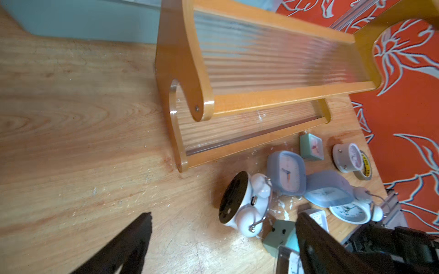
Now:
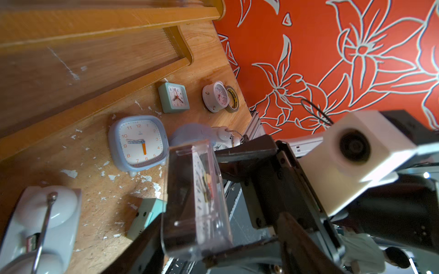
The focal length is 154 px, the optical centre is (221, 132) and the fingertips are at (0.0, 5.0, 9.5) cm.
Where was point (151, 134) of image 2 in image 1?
[293, 169]
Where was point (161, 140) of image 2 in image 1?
[299, 177]
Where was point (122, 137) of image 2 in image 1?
[280, 163]
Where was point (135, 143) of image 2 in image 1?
[283, 171]
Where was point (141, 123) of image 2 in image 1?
[289, 158]
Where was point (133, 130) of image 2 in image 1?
[284, 161]
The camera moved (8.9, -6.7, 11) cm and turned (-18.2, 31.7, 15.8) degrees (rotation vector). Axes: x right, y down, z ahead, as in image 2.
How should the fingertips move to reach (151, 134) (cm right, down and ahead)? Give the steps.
In image 1: (293, 169)
Lens distortion: small
Corrected for the turn = (293, 169) rotated by (18.2, -31.7, -15.8) degrees = (203, 110)
Shift in x = 203 - 151 = 52 px
Pixels from centre = 203 - 221 = -18 px
Depth = (focal length × move right - pixels from centre × move ahead) / shift = (154 × 8.9 - (-18) × 11) / 52 = (1370.6 - (-198)) / 52 = 1568.6 / 52 = 30.2 cm
Right of the camera ≈ -13.9 cm
Down from the camera ≈ 0.3 cm
Offset = (right, down, depth) - fingertips = (-13.9, 0.3, 30.2) - (0.0, 5.0, 9.5) = (-13.9, -4.7, 20.7) cm
Between the fingers? no
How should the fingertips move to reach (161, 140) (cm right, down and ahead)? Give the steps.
In image 1: (299, 177)
Lens distortion: small
Corrected for the turn = (299, 177) rotated by (18.2, -31.7, -15.8) degrees = (209, 115)
Shift in x = 209 - 161 = 48 px
Pixels from centre = 209 - 221 = -12 px
Depth = (focal length × move right - pixels from centre × move ahead) / shift = (154 × 8.9 - (-12) × 11) / 48 = (1370.6 - (-132)) / 48 = 1502.6 / 48 = 31.3 cm
Right of the camera = (x - centre x) × depth / focal length = (161 - 221) × 31.3 / 154 = -12.2 cm
Down from the camera = (y - centre y) × depth / focal length = (140 - 132) × 31.3 / 154 = 1.6 cm
Offset = (right, down, depth) - fingertips = (-12.2, 1.6, 31.3) - (0.0, 5.0, 9.5) = (-12.2, -3.4, 21.8) cm
Between the fingers? no
